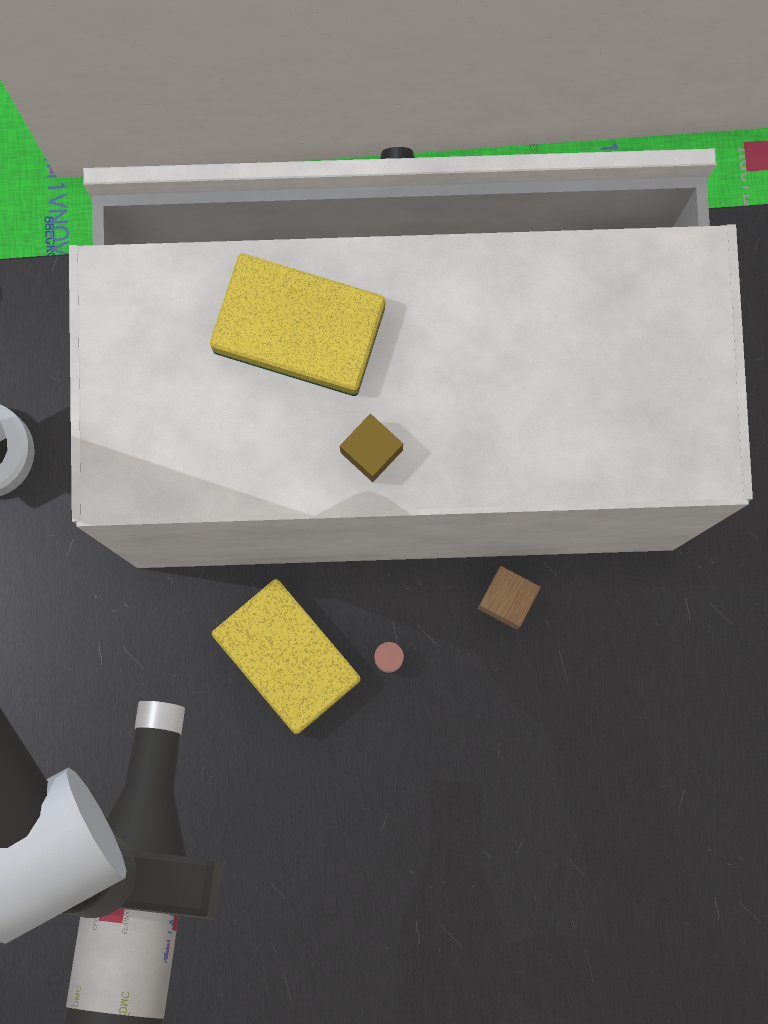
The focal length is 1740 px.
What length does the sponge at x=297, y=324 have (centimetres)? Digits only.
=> 11
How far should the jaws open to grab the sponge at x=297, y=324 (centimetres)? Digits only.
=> 7
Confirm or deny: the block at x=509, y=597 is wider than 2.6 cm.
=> yes
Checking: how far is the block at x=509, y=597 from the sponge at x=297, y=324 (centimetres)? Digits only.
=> 37
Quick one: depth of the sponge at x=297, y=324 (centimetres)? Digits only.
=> 118
